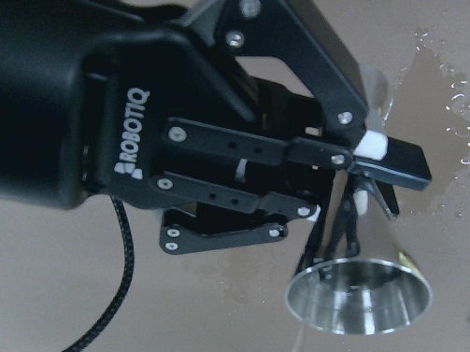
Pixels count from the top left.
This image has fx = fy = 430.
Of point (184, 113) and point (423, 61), point (423, 61) is lower.
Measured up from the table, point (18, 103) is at 22.7 cm.
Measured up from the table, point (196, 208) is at 17.5 cm.
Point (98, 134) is 20.9 cm above the table.
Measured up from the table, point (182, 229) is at 18.6 cm.
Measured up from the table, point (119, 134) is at 20.4 cm.
